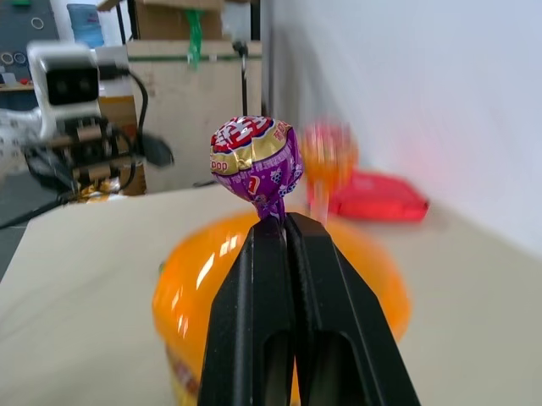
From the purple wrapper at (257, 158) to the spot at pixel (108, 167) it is 23.2 centimeters.
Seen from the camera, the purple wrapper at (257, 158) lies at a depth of 9.7 centimeters.
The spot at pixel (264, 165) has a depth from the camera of 9.8 centimeters.
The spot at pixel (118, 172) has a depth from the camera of 29.6 centimeters.
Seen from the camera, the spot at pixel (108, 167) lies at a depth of 28.7 centimeters.
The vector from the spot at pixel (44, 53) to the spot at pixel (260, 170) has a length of 24.7 centimeters.
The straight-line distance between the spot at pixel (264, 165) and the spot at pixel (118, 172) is 23.8 centimeters.
